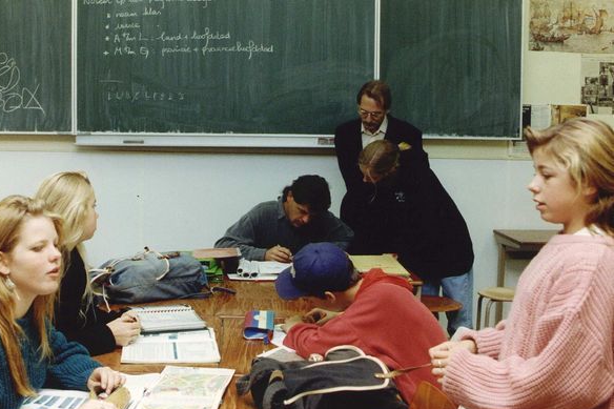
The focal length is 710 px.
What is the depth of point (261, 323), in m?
2.367
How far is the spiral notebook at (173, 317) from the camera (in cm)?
249.6
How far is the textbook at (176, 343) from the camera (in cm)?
221.5
